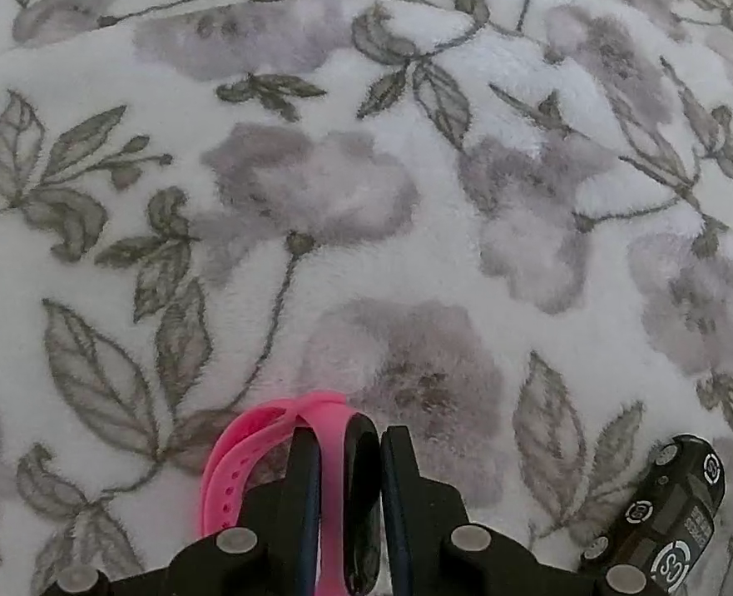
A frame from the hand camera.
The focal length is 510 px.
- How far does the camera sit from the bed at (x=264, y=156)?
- Approximately 0.164m.
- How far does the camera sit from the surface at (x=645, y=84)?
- Approximately 0.202m.
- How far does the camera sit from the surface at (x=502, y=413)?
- Approximately 0.156m.
